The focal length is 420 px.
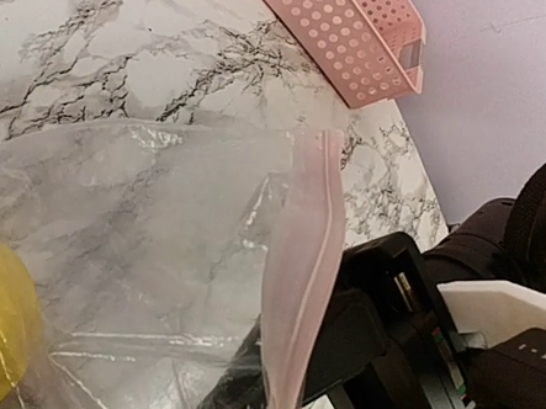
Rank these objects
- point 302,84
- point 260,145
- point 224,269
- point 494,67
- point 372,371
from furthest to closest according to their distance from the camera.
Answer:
point 494,67 → point 302,84 → point 260,145 → point 224,269 → point 372,371

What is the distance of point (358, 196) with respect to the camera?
0.435m

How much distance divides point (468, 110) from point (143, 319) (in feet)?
1.795

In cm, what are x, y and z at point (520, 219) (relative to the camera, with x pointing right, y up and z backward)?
(10.4, -0.5, -15.4)

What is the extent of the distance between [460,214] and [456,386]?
593mm

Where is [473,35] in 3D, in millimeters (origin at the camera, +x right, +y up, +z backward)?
(286, 248, -519)

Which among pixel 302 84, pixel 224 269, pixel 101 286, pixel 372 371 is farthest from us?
pixel 302 84

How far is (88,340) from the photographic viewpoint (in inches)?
7.95

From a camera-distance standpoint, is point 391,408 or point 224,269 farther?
point 224,269

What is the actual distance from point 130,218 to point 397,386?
0.179m

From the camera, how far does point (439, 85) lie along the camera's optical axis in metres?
0.579

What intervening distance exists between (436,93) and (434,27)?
10.0 cm

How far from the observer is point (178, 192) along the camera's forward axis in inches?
10.52

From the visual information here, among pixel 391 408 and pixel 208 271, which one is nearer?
pixel 391 408

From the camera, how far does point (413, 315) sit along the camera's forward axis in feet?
0.407

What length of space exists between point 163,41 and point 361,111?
0.907 feet

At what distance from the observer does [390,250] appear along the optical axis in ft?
0.418

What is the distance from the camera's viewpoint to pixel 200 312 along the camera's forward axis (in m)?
0.253

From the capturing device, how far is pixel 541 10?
1.476ft

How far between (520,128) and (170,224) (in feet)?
1.747

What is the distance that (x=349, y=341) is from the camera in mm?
114

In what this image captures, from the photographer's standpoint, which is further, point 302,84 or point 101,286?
point 302,84

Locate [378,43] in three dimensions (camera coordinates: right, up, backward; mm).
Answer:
(105, 162, -389)
